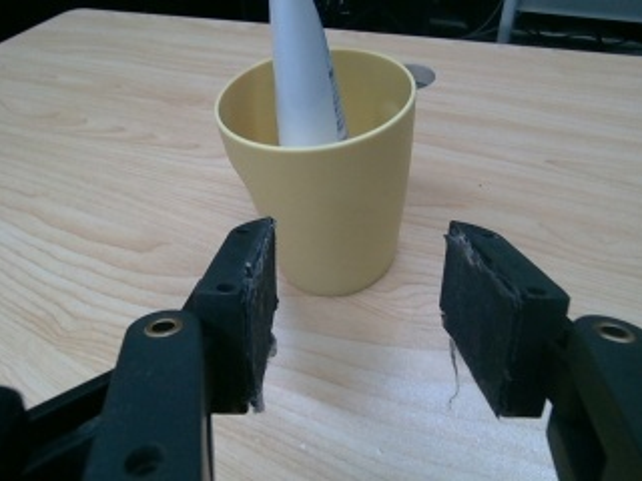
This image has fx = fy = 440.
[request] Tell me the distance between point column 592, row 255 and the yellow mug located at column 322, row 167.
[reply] roughly 0.166 m
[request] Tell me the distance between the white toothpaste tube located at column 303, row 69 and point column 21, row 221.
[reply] roughly 0.262 m
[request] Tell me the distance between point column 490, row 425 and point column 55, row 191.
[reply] roughly 0.334 m
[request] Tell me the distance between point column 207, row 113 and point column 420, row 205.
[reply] roughly 0.217 m
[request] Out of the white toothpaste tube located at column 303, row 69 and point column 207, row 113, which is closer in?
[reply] The white toothpaste tube located at column 303, row 69, I think.
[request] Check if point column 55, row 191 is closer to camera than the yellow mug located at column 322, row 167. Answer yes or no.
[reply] no
